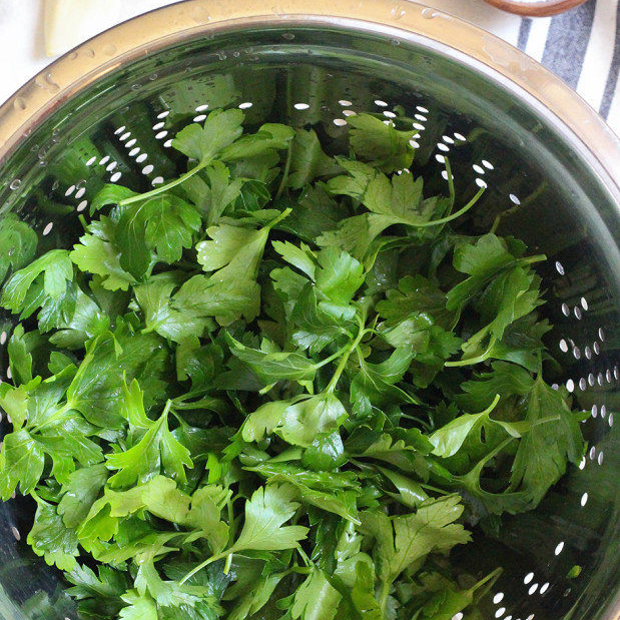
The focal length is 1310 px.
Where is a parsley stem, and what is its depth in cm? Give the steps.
Location: (163, 186)
Edge pixels: (119, 206), (207, 163)
Apparent span = sqrt((207 - 119)^2 + (206 - 163)^2) = 98 px
True span ≈ 3.3 cm
Depth = focal length * true span / apparent span = 1310 * 3.3 / 98 = 44.1 cm
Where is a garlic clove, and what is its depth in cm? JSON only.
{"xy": [77, 10], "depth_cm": 50.4}
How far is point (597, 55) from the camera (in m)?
0.514
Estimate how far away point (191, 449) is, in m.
0.461
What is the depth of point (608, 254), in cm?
43.2
